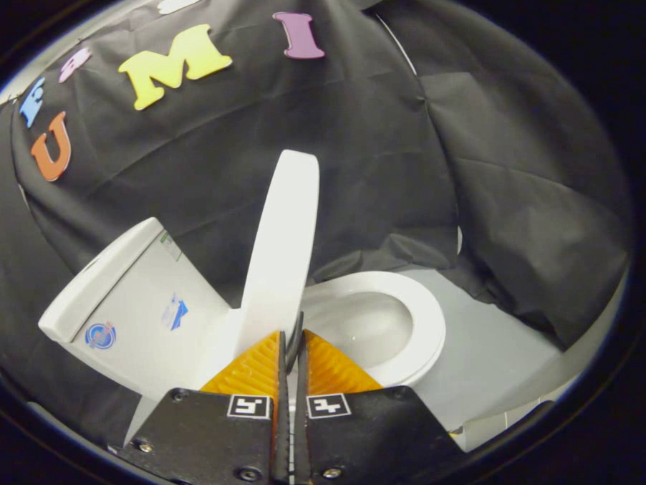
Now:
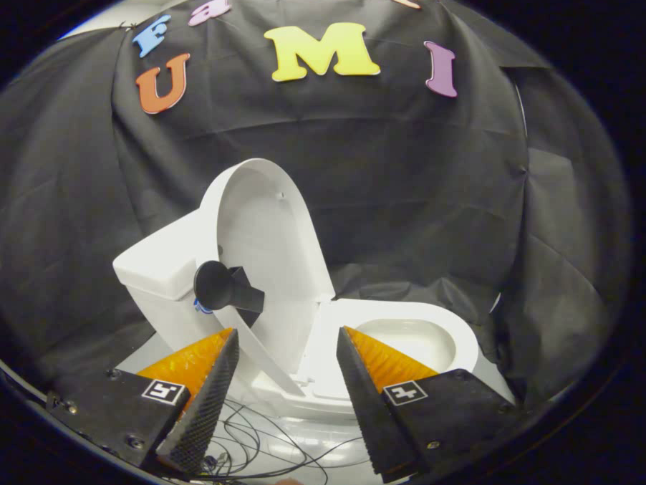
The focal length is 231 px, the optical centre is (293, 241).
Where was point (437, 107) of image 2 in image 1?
[307, 73]
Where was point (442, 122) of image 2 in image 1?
[318, 85]
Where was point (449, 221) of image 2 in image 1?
[369, 178]
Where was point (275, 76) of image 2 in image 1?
[137, 105]
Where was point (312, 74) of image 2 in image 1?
[169, 89]
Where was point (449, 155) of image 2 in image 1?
[337, 112]
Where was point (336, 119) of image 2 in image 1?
[207, 123]
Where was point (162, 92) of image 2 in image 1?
[54, 156]
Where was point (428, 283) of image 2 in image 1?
[379, 244]
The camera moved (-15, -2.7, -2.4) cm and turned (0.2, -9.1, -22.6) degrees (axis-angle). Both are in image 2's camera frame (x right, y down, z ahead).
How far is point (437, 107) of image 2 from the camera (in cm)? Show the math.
In image 1: (307, 73)
Lens distortion: too large to triangulate
Depth by eye ≈ 59.6 cm
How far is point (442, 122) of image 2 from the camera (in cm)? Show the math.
In image 1: (318, 85)
Lens distortion: too large to triangulate
Depth by eye ≈ 63.0 cm
